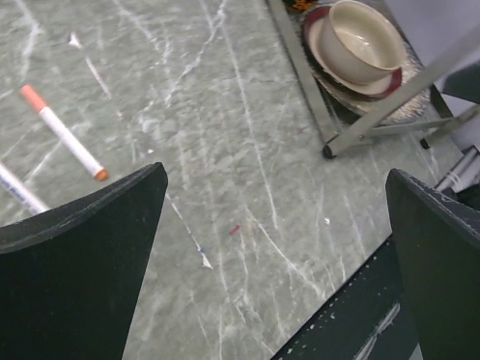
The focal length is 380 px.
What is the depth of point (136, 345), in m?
0.33
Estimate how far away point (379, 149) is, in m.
0.65
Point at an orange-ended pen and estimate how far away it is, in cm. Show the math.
Pixel: (98, 172)
Edge pixels: (23, 86), (104, 179)
Apparent span = sqrt((104 - 23)**2 + (179 - 86)**2) = 123 px
True span ~ 12.5 cm
Depth = focal length * true span / apparent span = 380 * 12.5 / 123 = 38.6 cm
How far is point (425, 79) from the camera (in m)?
0.44
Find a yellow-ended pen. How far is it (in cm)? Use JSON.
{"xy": [14, 186], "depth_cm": 33.0}
